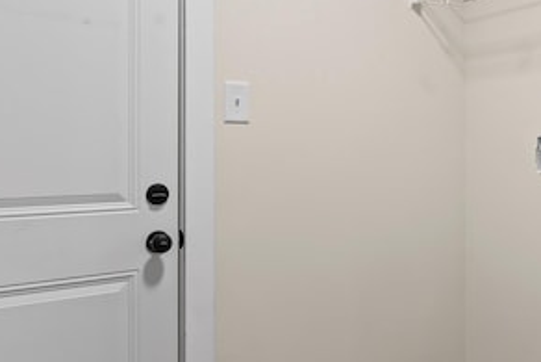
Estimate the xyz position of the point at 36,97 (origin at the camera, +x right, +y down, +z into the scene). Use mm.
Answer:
(-553, -207, 1519)

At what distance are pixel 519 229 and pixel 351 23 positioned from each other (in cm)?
97

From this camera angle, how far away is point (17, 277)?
152 cm

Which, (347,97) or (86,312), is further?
(347,97)

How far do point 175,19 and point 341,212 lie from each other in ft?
2.64

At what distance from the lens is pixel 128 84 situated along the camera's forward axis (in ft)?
5.27

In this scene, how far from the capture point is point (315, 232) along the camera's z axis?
187cm

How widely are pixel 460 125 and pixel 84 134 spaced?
1.38m

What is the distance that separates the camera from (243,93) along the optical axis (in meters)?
1.73

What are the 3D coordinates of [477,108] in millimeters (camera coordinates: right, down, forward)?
(829, -291, 2115)

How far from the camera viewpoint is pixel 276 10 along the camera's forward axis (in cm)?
178

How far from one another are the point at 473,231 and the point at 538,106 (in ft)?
1.92

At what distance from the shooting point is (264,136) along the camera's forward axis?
1774 mm

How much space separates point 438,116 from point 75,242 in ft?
4.36

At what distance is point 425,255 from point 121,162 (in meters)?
1.15

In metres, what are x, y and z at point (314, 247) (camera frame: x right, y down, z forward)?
(0.15, 0.22, 1.87)

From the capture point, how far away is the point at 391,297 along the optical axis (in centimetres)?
203

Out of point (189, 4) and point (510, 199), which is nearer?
point (189, 4)

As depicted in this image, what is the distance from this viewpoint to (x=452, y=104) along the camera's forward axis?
7.05 feet

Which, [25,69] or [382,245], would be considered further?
[382,245]

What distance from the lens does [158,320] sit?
5.45 ft
